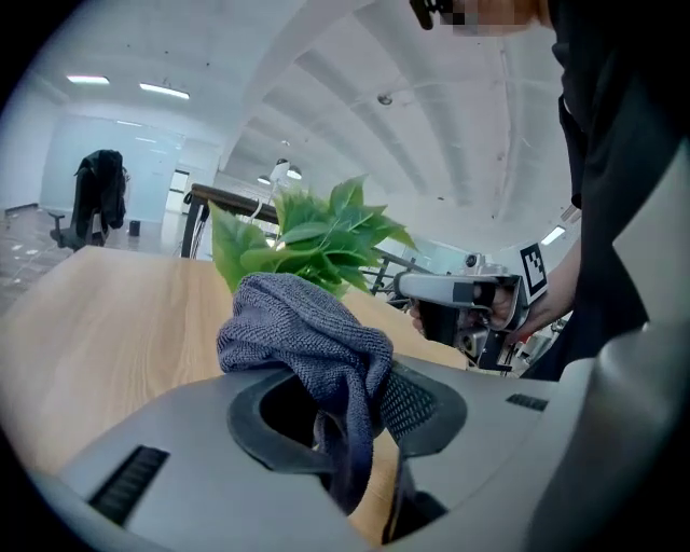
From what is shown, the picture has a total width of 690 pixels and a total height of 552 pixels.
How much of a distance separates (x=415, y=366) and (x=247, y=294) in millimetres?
107

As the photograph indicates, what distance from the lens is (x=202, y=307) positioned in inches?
11.38

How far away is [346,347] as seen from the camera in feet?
0.276

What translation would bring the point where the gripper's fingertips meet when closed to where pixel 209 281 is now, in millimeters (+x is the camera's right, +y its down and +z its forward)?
(-405, -36, 288)

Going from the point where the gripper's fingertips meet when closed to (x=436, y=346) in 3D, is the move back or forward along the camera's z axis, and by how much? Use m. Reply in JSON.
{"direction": "forward", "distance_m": 0.395}

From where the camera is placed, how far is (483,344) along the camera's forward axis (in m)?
0.137

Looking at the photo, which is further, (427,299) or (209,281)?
(209,281)

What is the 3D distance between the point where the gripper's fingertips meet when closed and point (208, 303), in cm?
38.5

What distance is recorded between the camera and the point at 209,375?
17.1 centimetres

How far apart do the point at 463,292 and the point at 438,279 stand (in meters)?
0.026

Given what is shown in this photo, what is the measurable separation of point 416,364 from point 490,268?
0.174m

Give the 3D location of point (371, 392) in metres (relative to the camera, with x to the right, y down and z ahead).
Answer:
(0.015, 0.067, 0.081)

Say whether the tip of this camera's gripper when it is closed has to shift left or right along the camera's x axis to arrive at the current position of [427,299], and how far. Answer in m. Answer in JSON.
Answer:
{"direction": "right", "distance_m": 0.060}

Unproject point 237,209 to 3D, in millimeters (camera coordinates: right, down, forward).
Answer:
(-456, -284, 594)

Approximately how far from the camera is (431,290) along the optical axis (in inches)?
4.86

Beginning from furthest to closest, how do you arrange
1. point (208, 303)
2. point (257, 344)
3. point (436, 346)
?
point (436, 346), point (208, 303), point (257, 344)

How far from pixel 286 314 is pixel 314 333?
1.9 centimetres

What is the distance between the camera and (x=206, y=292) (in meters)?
0.346

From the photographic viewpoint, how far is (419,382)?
6.7cm

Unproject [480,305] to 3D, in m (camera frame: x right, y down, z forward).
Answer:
(0.122, 0.027, 0.121)

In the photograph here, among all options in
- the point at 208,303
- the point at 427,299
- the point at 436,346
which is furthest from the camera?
the point at 436,346

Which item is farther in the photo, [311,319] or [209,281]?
[209,281]

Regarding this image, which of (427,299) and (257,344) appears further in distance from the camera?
(427,299)

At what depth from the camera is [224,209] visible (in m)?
0.559

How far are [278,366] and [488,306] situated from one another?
0.584 ft

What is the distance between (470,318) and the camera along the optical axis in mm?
145
